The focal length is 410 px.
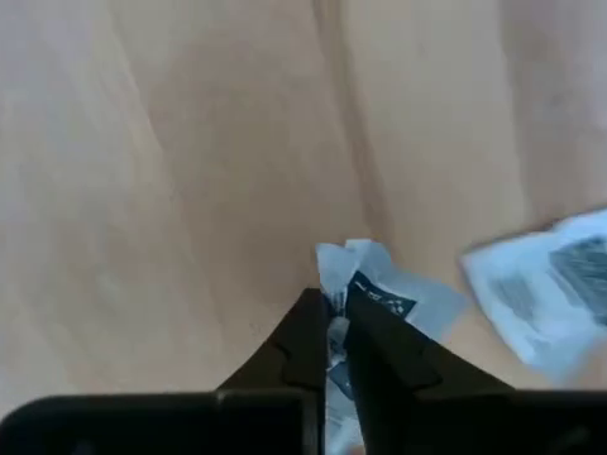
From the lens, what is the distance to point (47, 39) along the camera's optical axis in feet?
0.305

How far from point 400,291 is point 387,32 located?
0.068m

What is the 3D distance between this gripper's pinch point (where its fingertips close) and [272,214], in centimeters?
2.8

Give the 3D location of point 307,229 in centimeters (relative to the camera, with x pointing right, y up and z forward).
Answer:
(0.1, -0.1, 11.2)

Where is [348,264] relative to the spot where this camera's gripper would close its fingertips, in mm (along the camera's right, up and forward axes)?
(5, 10, 0)

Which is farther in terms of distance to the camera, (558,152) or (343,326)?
(558,152)

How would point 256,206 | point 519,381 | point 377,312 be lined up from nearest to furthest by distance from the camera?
point 377,312 → point 256,206 → point 519,381

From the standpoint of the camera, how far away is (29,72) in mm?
94

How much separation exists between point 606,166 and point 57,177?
0.151 meters

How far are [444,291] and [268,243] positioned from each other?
0.179 feet

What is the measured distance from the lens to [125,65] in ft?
0.316

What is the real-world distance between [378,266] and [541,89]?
6.5cm

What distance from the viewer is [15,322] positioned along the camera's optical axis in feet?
0.351

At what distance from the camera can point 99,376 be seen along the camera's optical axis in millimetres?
114

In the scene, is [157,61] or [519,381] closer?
[157,61]

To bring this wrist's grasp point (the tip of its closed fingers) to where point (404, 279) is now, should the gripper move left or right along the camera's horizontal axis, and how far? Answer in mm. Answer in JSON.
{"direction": "right", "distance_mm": 21}

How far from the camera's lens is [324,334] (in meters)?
0.078

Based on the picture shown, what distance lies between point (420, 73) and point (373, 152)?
0.076 feet

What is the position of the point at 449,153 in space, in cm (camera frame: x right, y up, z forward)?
(4.0, 2.0, 11.3)

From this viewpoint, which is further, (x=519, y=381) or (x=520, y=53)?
(x=519, y=381)

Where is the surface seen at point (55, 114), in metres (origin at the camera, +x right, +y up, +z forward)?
(-0.060, 0.027, 0.097)

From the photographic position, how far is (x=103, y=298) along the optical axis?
109 millimetres

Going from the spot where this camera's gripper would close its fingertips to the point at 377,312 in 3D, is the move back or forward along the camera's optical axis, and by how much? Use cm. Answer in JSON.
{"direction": "back", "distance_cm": 2.2}

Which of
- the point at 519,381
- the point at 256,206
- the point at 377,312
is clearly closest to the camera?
the point at 377,312

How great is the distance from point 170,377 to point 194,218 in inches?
1.89

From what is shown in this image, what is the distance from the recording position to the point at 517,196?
0.119 m

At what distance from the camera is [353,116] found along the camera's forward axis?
0.107m
